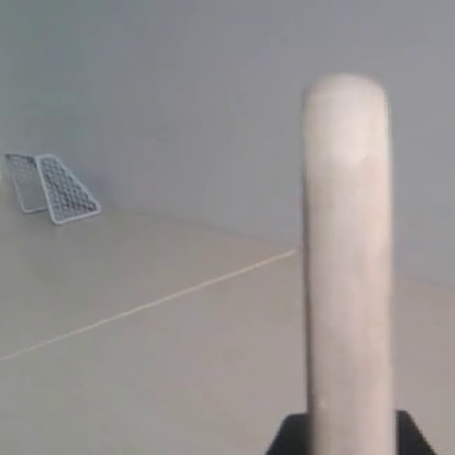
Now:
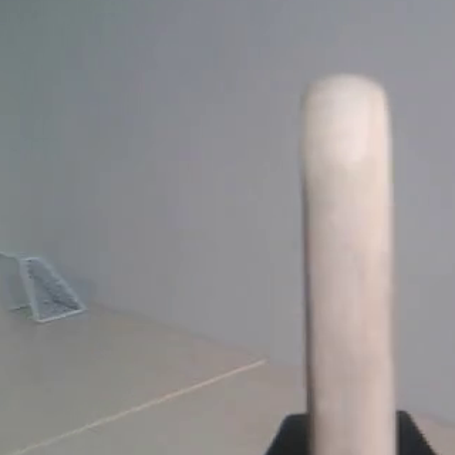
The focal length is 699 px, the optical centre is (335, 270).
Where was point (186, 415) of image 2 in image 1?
[224, 300]
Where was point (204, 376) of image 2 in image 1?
[235, 265]
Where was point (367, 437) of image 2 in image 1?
moved
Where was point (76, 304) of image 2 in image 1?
[92, 205]
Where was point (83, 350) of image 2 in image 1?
[105, 247]
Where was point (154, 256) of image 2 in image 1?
[173, 149]
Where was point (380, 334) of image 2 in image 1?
moved
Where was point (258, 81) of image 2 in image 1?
out of view
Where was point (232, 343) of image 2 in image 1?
[261, 235]
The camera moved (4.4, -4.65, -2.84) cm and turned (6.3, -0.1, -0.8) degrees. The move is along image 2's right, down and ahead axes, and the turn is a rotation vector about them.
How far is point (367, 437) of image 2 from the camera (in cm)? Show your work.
Same point in image 1: it moved, so can't triangulate
Depth by eye ≈ 8.1 cm
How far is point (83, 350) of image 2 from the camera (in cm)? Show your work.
Same point in image 1: (105, 247)
Lens distortion: small
Corrected for the turn = (105, 247) rotated by (-6.3, 0.1, 0.8) degrees = (106, 321)
Disparity in y = 321 - 350 = -29 px
Pixels from centre = 321 - 270 = 51 px
Depth = (focal length · move down - pixels from centre · move ahead) / disparity = (699 · (-4.65) - 51 · (-2.84)) / (-29) = (-3250.35 - (-144.84)) / (-29) = -3105.51 / (-29) = 107.1 cm
